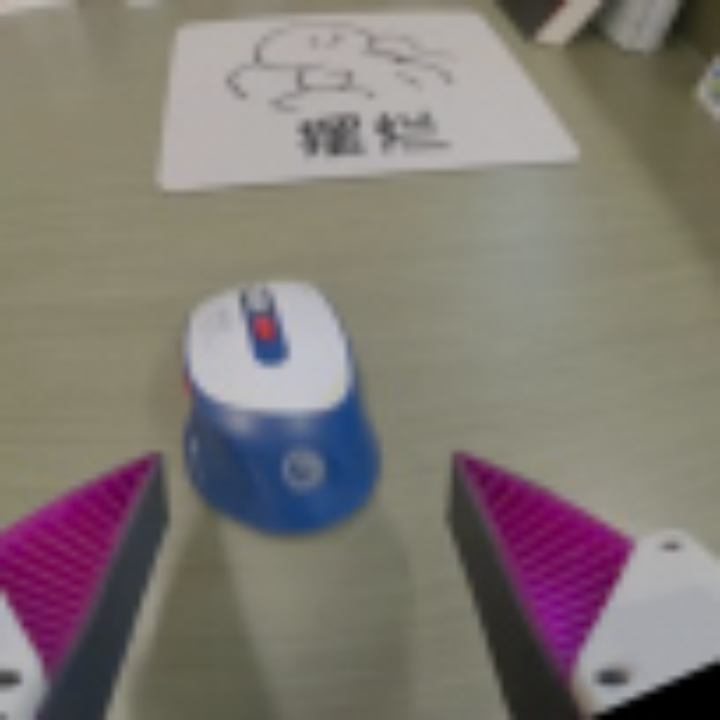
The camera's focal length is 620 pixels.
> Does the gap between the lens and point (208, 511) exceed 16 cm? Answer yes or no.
yes
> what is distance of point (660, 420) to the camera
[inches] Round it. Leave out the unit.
10
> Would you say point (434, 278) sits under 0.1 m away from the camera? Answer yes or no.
no
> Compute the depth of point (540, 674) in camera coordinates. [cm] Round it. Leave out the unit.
9
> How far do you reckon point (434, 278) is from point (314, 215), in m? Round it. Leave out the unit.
0.07
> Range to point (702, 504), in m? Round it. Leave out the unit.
0.23
